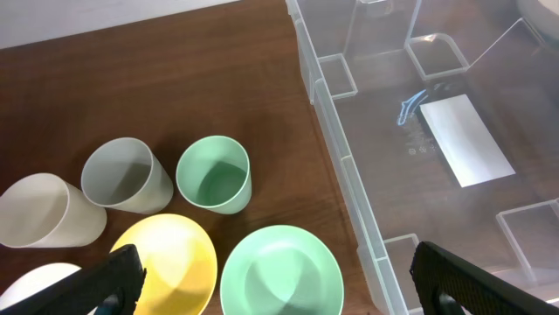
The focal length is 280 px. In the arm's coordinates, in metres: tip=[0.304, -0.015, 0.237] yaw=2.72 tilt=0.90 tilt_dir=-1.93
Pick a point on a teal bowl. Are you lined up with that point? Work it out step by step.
Teal bowl: pixel (282, 280)
Where the gripper would land if lowered straight down: (293, 281)
Offset right in the image ~ -0.012 m
Offset up in the image ~ 0.001 m
Image right, in the arm's axes = (cos(yaw), sin(yaw)) = (cos(2.72), sin(2.72)) = (-0.912, 0.409)
Image up, in the arm's axes = (-sin(yaw), cos(yaw)) = (-0.409, -0.912)
Move = offset right * image right + offset up * image up = -0.012 * (-0.912, 0.409) + 0.001 * (-0.409, -0.912) = (0.011, -0.006) m
Goal = tip + move = (0.304, -0.015) + (0.011, -0.006) = (0.315, -0.021) m
Distance to move = sqrt(0.011**2 + (-0.006)**2) = 0.013 m
Lined up (within 0.02 m)? 0.013 < 0.02, so yes
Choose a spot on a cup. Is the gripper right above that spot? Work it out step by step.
Cup: pixel (214, 184)
Where the gripper would land if lowered straight down: (293, 281)
Offset right in the image ~ -0.101 m
Offset up in the image ~ 0.115 m
Image right, in the arm's axes = (cos(yaw), sin(yaw)) = (cos(2.72), sin(2.72)) = (-0.912, 0.409)
Image up, in the arm's axes = (-sin(yaw), cos(yaw)) = (-0.409, -0.912)
Move = offset right * image right + offset up * image up = -0.101 * (-0.912, 0.409) + 0.115 * (-0.409, -0.912) = (0.045, -0.146) m
Goal = tip + move = (0.304, -0.015) + (0.045, -0.146) = (0.349, -0.161) m
Distance to move = sqrt(0.045**2 + (-0.146)**2) = 0.153 m
Lined up (within 0.02 m)? 0.153 >= 0.02, so no
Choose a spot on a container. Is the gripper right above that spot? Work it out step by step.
Container: pixel (410, 62)
Where the gripper would land if lowered straight down: (293, 281)
Offset right in the image ~ 0.182 m
Offset up in the image ~ 0.307 m
Image right, in the arm's axes = (cos(yaw), sin(yaw)) = (cos(2.72), sin(2.72)) = (-0.912, 0.409)
Image up, in the arm's axes = (-sin(yaw), cos(yaw)) = (-0.409, -0.912)
Move = offset right * image right + offset up * image up = 0.182 * (-0.912, 0.409) + 0.307 * (-0.409, -0.912) = (-0.292, -0.206) m
Goal = tip + move = (0.304, -0.015) + (-0.292, -0.206) = (0.012, -0.221) m
Distance to move = sqrt((-0.292)**2 + (-0.206)**2) = 0.357 m
Lined up (within 0.02 m)? 0.357 >= 0.02, so no
